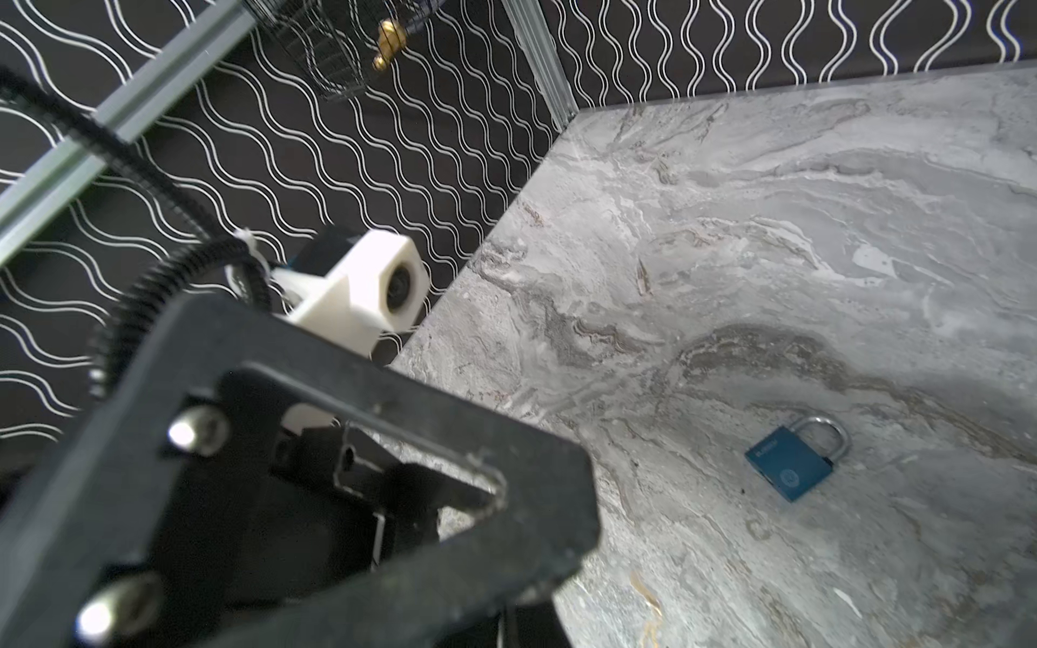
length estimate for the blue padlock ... 7 cm.
